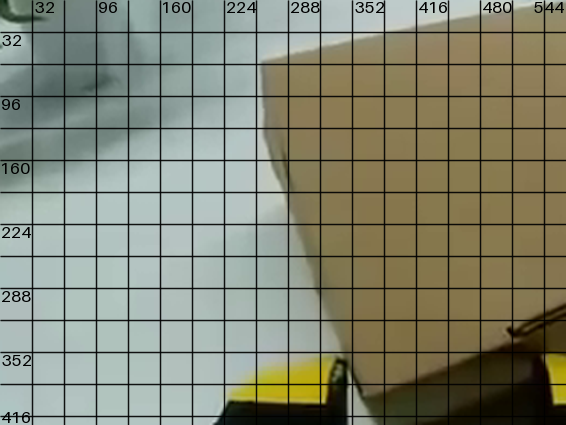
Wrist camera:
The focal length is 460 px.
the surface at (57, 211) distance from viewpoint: 13 inches.
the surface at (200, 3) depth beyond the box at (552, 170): 15 inches.
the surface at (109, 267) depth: 11 inches.
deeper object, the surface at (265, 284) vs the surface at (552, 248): The surface at (265, 284).
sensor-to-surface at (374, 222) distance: 5 inches.
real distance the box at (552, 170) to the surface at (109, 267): 10 inches.
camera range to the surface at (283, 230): 10 inches.
